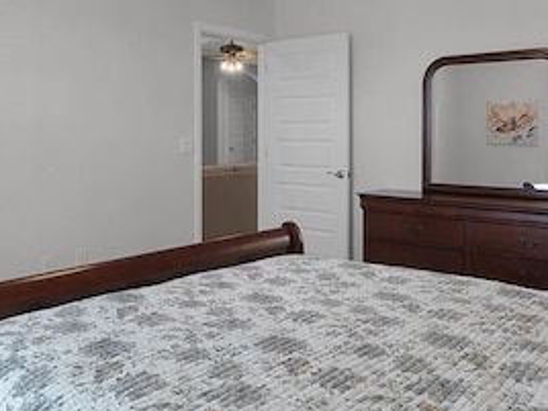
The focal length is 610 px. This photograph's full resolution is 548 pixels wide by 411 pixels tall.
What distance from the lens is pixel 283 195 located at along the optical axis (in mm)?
5089

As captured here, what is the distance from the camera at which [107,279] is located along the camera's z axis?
217 centimetres

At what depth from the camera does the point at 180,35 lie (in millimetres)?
4325

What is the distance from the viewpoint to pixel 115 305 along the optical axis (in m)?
1.93

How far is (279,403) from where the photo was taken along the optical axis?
1.28 m

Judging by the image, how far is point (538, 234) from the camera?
357cm

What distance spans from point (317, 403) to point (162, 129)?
3248 millimetres

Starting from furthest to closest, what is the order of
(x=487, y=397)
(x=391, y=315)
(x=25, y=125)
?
(x=25, y=125) > (x=391, y=315) > (x=487, y=397)

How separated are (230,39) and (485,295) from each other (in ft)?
10.9

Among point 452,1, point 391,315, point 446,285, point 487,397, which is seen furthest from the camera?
point 452,1

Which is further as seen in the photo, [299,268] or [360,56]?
[360,56]

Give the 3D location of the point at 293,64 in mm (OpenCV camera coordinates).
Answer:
(156, -1189, 4946)

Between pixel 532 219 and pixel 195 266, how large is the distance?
2120 millimetres

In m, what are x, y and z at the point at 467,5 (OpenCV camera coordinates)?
(1.34, -1.41, 4.11)

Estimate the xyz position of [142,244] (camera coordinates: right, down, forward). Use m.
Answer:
(-0.91, 0.25, 4.19)

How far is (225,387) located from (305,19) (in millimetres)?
4126

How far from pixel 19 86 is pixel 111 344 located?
7.69ft

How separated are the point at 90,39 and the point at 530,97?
288 centimetres

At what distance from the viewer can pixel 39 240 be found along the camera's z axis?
360cm

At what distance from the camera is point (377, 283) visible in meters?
2.30

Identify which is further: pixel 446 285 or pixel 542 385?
pixel 446 285

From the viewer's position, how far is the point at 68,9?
3.61 meters
